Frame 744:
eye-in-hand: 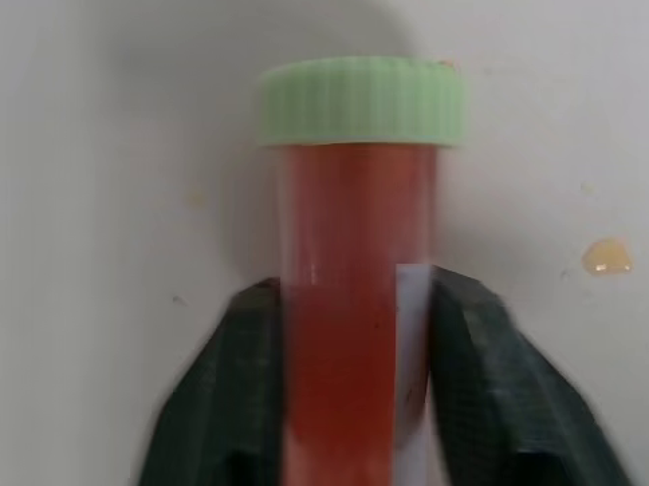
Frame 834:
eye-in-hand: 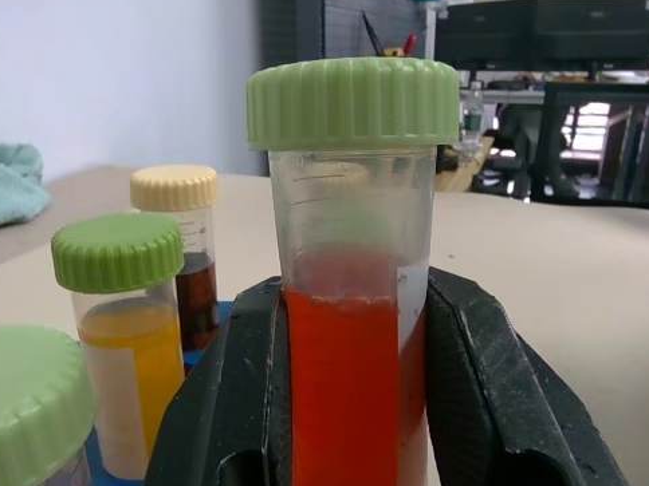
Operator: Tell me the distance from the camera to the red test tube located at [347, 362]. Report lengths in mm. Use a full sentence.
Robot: From the lens, the red test tube located at [347, 362] is about 81 mm away.
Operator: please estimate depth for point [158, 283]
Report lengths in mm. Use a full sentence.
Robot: Seen from the camera, point [158, 283] lies at a depth of 148 mm.
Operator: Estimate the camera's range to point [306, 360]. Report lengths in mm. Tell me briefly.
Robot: The z-distance from the camera to point [306, 360] is 83 mm.
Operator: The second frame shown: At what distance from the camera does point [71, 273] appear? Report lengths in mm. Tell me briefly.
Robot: Point [71, 273] is at a depth of 139 mm.
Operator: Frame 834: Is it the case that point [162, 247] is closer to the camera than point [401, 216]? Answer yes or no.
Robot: no
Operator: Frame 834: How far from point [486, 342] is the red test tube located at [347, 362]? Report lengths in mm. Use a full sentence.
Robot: From the red test tube located at [347, 362] to point [486, 342] it is 21 mm.
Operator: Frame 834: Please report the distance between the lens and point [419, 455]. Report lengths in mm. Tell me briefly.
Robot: Point [419, 455] appears at a camera distance of 89 mm.
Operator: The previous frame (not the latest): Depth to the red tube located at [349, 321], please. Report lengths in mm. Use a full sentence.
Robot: The red tube located at [349, 321] appears at a camera distance of 82 mm.
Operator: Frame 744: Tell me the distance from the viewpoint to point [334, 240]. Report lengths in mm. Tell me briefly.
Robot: In camera coordinates, point [334, 240] has a depth of 81 mm.
